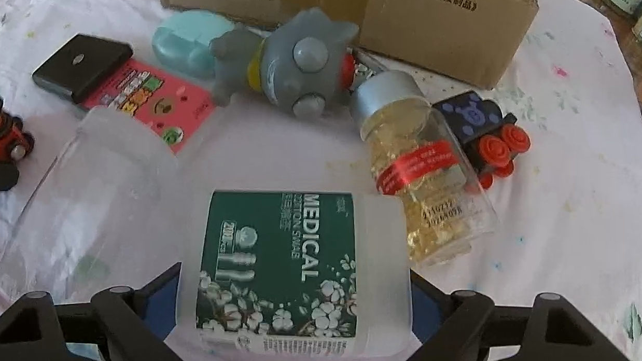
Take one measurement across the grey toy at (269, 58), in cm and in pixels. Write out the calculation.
Physical span ≈ 7.2 cm
Opposite edges: (211, 53), (353, 67)
Apparent span = sqrt((353 - 211)^2 + (67 - 53)^2) = 143 px
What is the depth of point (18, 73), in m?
0.22
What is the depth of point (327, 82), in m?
0.18
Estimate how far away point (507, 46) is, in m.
0.20
